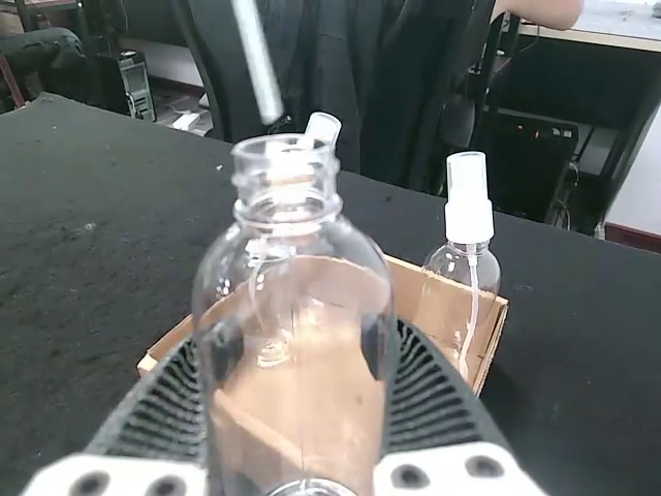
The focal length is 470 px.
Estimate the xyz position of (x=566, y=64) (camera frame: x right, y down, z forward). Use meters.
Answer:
(0.672, -0.497, 1.307)

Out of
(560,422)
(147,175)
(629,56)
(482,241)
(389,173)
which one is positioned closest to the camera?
(482,241)

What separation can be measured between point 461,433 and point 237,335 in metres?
0.047

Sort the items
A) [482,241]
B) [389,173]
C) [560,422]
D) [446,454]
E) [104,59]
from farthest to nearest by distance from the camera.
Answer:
[104,59]
[389,173]
[560,422]
[482,241]
[446,454]

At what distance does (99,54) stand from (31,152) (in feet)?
5.675

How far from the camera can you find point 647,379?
1.069 ft

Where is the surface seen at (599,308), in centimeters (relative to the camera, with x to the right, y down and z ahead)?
(22.3, 5.2, 38.2)

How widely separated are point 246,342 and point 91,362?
280mm

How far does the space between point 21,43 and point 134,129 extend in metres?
1.411

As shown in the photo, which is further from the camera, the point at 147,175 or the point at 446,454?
the point at 147,175

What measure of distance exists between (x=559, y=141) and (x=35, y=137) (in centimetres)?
136.6

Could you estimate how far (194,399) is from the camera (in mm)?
97

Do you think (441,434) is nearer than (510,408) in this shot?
Yes

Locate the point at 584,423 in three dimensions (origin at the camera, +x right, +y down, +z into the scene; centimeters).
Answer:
(16.6, 11.4, 30.0)

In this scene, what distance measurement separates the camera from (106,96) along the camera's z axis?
2123 millimetres

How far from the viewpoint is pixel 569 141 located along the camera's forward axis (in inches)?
55.75

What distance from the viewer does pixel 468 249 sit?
0.235 meters

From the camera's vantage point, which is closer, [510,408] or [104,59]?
[510,408]

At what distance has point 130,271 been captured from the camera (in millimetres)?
402

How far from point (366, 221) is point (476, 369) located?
23.1cm

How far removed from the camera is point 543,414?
0.304 m

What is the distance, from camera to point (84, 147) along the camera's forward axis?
567 mm

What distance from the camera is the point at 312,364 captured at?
9.9cm
